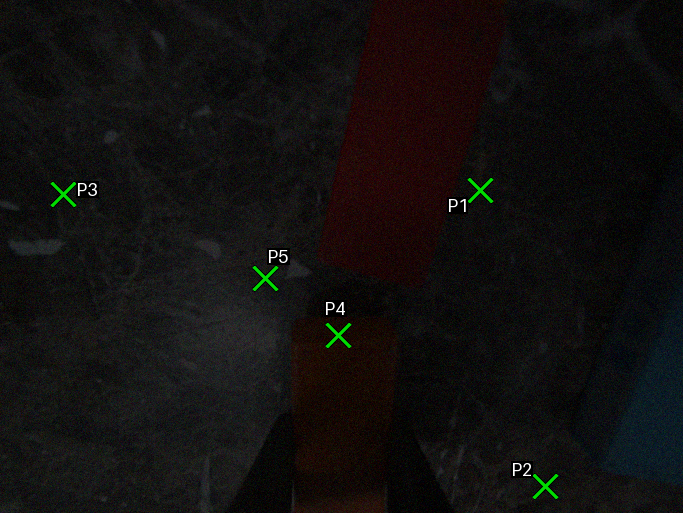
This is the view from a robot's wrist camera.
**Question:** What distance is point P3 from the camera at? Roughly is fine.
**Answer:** around 9 cm

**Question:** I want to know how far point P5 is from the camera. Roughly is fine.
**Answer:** around 9 cm

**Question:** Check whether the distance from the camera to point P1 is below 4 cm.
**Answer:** nope

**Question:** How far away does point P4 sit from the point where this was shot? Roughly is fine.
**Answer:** around 8 cm

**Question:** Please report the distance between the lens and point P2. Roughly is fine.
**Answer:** around 11 cm

